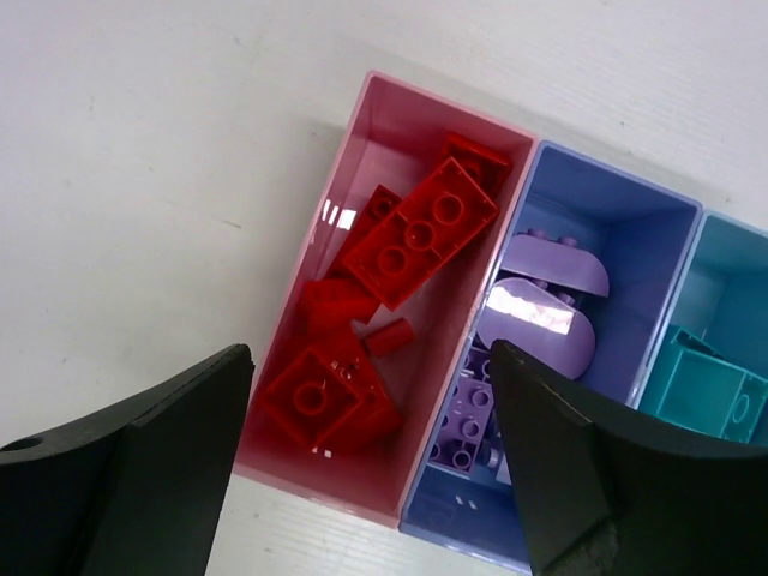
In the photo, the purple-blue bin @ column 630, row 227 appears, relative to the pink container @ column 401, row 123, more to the right.
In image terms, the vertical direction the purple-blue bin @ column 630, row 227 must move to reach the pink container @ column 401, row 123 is up.
